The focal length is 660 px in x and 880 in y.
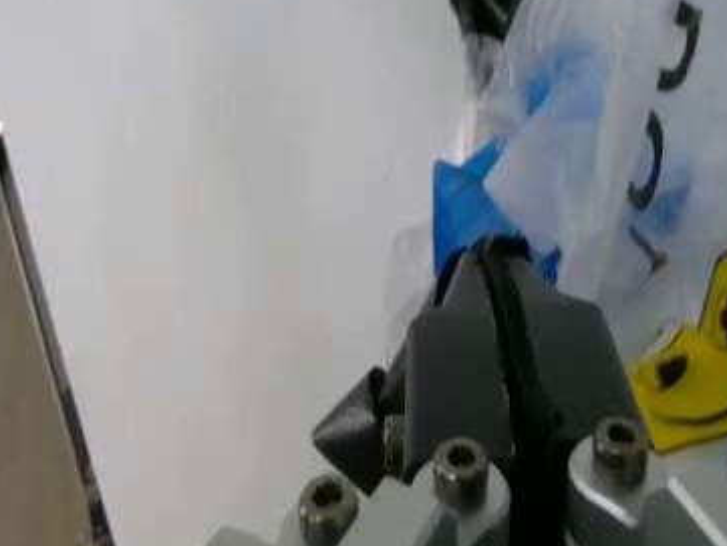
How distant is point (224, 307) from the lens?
0.67 m

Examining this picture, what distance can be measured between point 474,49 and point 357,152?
14.0cm

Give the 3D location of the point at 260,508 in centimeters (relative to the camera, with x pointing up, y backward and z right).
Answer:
(-17.8, -66.9, -10.2)

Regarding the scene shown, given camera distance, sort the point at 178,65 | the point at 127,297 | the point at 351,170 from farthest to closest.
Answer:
the point at 127,297 → the point at 178,65 → the point at 351,170

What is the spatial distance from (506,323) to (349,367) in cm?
43.7

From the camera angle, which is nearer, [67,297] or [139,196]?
[139,196]

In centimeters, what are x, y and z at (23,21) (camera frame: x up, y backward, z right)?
(24.7, -89.6, -44.2)

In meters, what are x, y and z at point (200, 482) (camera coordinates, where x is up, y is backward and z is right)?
(-0.175, -0.746, -0.180)

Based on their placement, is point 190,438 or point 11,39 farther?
point 11,39

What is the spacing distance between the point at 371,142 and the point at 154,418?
0.44m

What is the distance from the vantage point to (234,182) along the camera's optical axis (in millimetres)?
630

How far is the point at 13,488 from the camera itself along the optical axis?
203.4 cm

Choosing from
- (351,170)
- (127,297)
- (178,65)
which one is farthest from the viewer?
(127,297)

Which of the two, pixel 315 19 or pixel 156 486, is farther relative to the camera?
pixel 156 486

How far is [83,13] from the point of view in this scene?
78.5 centimetres

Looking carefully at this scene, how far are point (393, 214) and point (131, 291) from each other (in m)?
0.42

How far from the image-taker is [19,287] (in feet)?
7.30

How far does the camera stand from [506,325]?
12.3 cm

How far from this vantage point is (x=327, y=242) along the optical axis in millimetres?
552

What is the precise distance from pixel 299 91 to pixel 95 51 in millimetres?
345

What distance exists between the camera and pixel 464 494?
3.36 inches

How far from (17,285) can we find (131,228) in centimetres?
168.4

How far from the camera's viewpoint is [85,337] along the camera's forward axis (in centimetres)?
89.9
